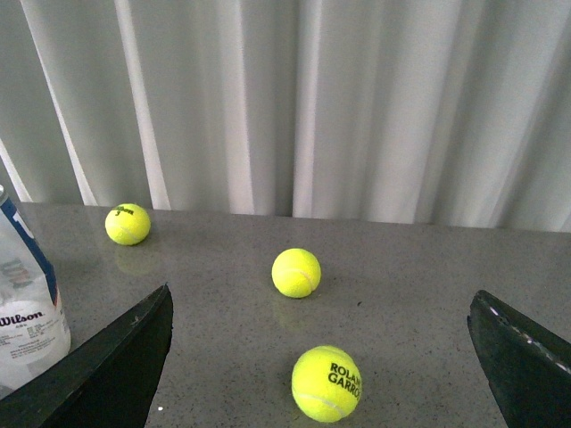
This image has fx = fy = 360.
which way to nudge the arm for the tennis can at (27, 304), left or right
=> Left.
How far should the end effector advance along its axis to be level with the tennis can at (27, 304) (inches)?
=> About 6.4in.
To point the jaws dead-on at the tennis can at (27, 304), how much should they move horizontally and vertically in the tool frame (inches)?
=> Left: 9.6in, down: 6.3in.
